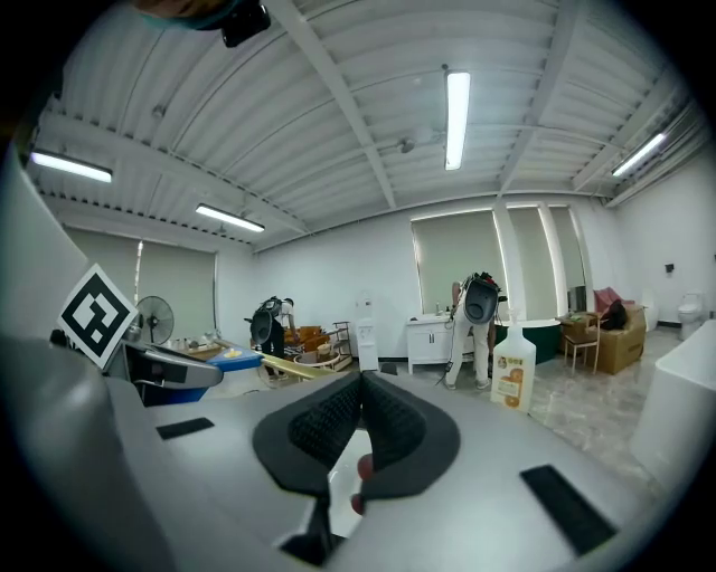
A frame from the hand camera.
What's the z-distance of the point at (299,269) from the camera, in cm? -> The depth is 381.8 centimeters.
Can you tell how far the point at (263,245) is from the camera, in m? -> 4.080 meters.
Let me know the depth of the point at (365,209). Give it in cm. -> Around 312.7 centimeters.
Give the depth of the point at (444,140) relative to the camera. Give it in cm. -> Looks like 156.1 centimeters.
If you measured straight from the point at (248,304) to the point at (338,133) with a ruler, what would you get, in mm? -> They're about 4377 millimeters apart.
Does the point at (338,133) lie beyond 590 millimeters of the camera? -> yep
